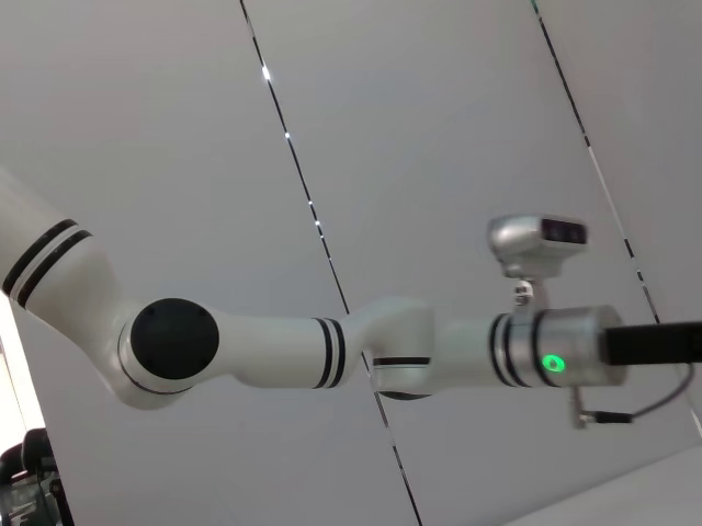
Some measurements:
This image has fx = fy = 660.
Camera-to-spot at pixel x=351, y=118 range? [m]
Roughly 0.936 m.
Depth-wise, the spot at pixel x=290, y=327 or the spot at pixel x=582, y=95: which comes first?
The spot at pixel x=290, y=327.
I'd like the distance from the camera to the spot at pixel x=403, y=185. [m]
Roughly 0.933 m.
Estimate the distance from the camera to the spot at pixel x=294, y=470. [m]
Roughly 0.888 m.
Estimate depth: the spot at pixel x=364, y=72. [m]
Roughly 0.943 m.
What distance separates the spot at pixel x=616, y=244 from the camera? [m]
Roughly 0.944 m.
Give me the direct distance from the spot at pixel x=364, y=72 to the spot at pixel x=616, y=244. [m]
Roughly 0.432 m.
